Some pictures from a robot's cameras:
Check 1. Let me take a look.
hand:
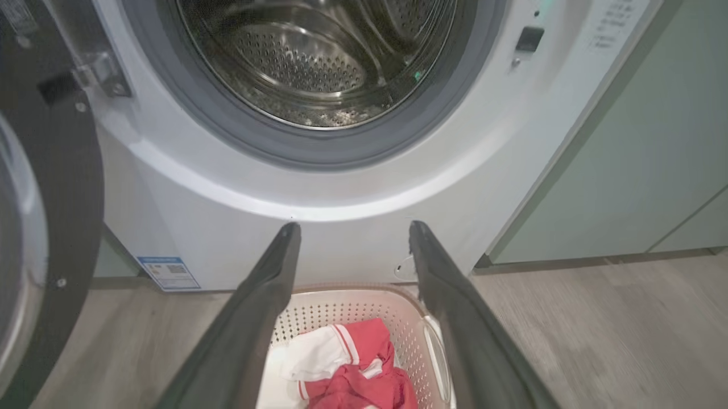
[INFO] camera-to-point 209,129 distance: 311 millimetres
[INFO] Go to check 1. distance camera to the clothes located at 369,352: 434 millimetres
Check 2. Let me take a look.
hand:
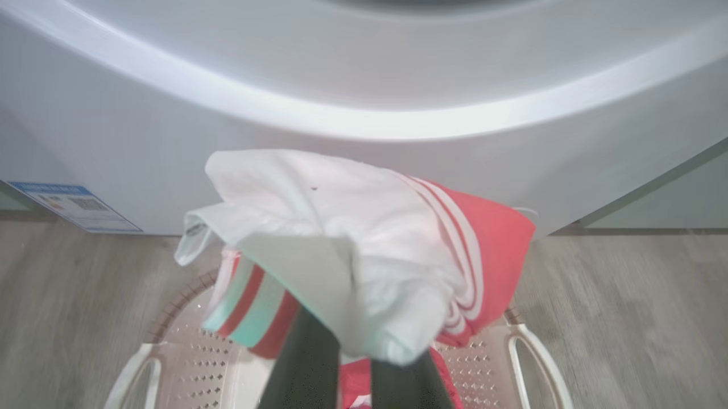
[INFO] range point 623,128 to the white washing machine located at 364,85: 184 millimetres
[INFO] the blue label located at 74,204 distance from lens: 276 millimetres
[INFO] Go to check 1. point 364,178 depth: 387 millimetres
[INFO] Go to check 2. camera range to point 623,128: 189 millimetres
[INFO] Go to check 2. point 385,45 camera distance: 156 millimetres
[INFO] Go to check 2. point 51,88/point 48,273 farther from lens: Point 48,273
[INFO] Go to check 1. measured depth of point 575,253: 580 millimetres
